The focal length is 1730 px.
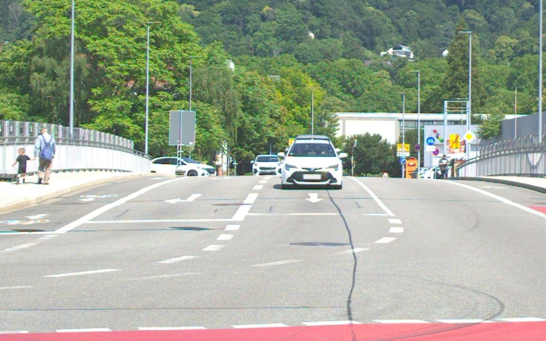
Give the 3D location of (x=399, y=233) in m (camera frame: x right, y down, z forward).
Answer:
(2.22, 1.10, 30.16)

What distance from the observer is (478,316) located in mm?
16061

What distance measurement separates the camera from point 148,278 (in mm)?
20117

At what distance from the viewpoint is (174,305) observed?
1684cm

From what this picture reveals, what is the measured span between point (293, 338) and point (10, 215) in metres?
23.5

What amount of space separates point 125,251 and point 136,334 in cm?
1118

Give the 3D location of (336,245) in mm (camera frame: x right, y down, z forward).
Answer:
(983, 1161, 26793)

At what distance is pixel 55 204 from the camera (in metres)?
40.6

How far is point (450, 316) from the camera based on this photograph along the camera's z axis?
15955mm

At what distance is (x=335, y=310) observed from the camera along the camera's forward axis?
16.3 metres

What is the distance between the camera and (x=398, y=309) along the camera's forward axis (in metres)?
16.5

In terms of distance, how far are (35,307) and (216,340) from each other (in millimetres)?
3356

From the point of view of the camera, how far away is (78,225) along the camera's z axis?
1303 inches

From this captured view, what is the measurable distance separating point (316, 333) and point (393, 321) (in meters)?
1.14

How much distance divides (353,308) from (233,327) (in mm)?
2220

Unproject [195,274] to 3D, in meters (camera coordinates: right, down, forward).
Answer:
(-0.93, 1.24, 20.81)

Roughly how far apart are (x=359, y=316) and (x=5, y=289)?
4.58 m

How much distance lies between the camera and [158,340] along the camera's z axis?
45.3 feet
